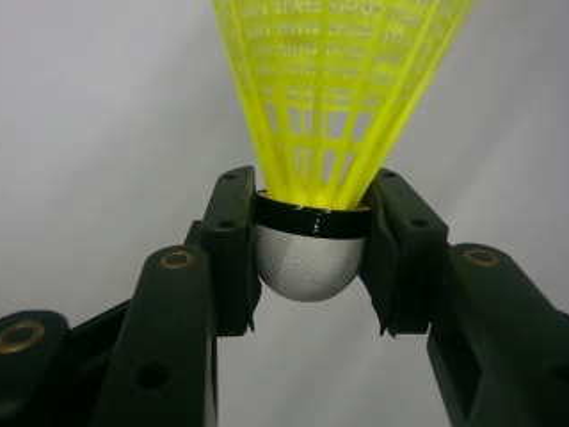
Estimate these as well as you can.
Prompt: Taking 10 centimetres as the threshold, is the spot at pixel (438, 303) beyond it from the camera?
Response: no

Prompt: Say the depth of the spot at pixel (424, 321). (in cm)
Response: 8.4 centimetres

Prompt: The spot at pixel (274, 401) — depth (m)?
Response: 0.183 metres

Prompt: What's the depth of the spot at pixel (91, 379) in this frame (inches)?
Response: 2.5 inches

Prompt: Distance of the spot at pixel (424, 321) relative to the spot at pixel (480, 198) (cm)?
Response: 13.0 centimetres

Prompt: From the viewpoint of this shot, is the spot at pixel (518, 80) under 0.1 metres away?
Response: no

